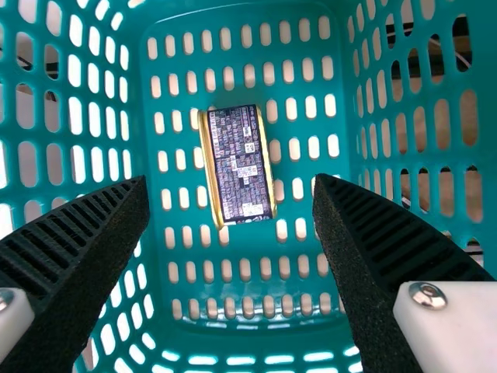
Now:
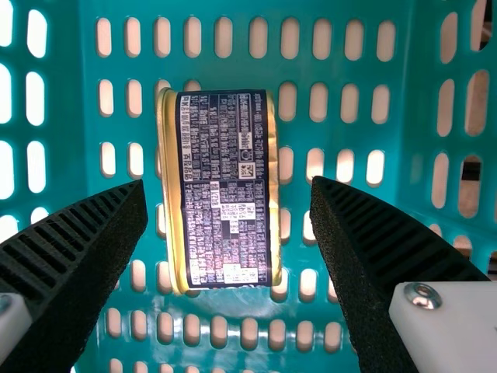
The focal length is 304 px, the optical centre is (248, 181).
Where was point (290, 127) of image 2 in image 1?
[274, 126]
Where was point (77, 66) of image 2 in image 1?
[141, 105]
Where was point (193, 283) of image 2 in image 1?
[226, 218]
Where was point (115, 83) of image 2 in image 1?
[164, 113]
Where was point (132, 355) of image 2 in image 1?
[186, 295]
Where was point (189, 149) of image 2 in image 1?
[216, 139]
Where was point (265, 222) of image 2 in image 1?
[263, 176]
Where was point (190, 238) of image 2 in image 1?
[222, 190]
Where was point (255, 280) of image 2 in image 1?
[262, 212]
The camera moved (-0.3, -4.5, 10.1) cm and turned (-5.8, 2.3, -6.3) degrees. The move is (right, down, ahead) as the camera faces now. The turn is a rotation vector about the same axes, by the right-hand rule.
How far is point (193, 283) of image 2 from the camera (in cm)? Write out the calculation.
Match in image 1: (226, 218)
Lens distortion: small
Corrected for the turn = (226, 218) rotated by (5.8, -2.3, 6.3) degrees = (212, 184)
Parallax in y = 184 - 283 = -99 px
Pixels from centre = 184 - 181 = 3 px
Depth = (focal length * move down - pixels from centre * move ahead) / parallax = (304 * (-4.5) - 3 * 10.1) / (-99) = (-1368 - 30.3) / (-99) = -1398.3 / (-99) = 14.1 cm
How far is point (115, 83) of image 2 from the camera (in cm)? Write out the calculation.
Match in image 1: (164, 113)
Lens distortion: small
Corrected for the turn = (164, 113) rotated by (5.8, -2.3, 6.3) degrees = (158, 69)
Parallax in x = 158 - 115 = 43 px
Pixels from centre = 158 - 248 = -90 px
Depth = (focal length * move right - pixels from centre * move ahead) / parallax = (304 * (-0.3) - (-90) * 10.1) / 43 = (-91.2 - (-909)) / 43 = 817.8 / 43 = 19.0 cm
